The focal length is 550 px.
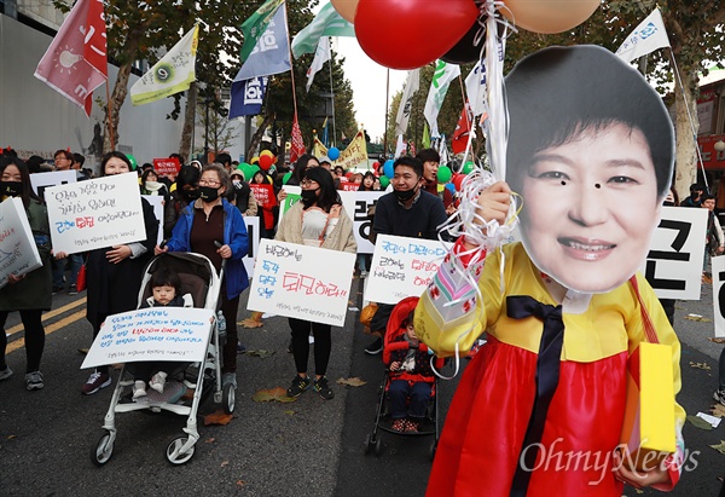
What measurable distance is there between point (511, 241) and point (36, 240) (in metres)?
4.10

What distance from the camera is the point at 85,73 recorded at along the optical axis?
6980 mm

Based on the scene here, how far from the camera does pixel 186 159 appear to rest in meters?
21.0

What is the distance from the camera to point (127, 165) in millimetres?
4605

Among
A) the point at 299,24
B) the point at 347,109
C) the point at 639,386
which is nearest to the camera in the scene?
the point at 639,386

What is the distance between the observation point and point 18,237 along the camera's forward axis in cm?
420

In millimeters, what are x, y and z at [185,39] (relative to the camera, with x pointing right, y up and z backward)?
(-2938, 3469, -9180)

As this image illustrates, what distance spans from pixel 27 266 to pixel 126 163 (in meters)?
1.10

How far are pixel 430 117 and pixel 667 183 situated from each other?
9827mm

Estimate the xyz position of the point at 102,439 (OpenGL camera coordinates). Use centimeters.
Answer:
(-159, -117, -338)

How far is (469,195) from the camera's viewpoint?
5.37ft

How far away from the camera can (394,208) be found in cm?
516

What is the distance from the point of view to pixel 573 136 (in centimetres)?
169

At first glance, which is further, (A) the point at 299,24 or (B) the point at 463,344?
(A) the point at 299,24

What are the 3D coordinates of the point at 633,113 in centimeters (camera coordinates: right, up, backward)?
(83, 41, -169)

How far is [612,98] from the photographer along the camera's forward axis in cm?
169

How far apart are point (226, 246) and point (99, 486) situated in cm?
190

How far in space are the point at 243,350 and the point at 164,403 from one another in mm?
2136

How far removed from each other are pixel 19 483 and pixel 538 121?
11.2 ft

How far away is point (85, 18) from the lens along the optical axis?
6.99 meters

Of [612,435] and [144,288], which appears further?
[144,288]

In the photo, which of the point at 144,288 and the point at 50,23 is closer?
the point at 144,288

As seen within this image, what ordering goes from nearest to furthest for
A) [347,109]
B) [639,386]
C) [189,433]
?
1. [639,386]
2. [189,433]
3. [347,109]
